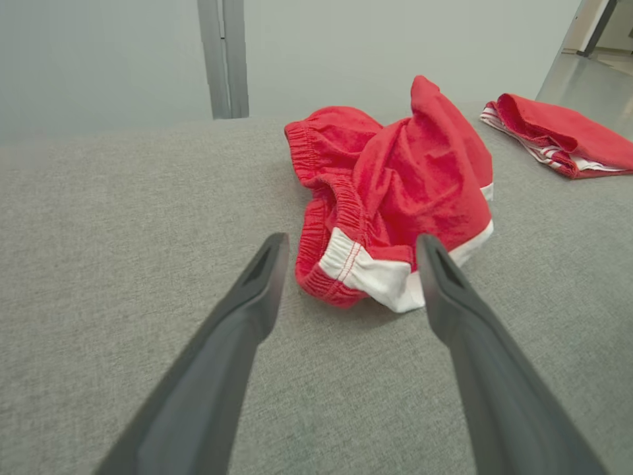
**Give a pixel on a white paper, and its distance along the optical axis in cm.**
The camera can't see the white paper from here.

**So how far away from us is the surface at (314, 96) in this picture?**
72.8 cm

**I need the actual distance from the surface at (339, 341) to the garment at (402, 178), not the on-screen one.**
11.3 cm

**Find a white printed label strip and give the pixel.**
I don't see the white printed label strip anywhere in the frame.

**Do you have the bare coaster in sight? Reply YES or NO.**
NO

